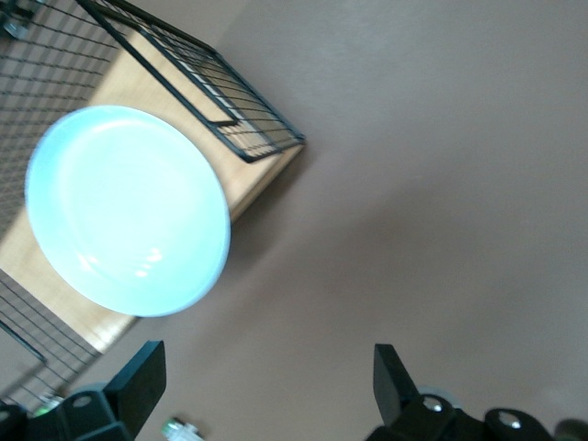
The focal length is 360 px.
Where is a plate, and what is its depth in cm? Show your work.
Pixel: (127, 209)
Edges: (47, 130), (208, 291)
Size in pixels = √((208 - 47)² + (291 - 130)²) = 228 px
True size ≈ 19.0 cm
Depth = focal length × true size / size in pixels = 360 × 19.0 / 228 = 30.0 cm
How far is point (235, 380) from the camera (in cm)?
56.3
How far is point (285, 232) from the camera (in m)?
0.48
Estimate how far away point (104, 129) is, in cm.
29.8
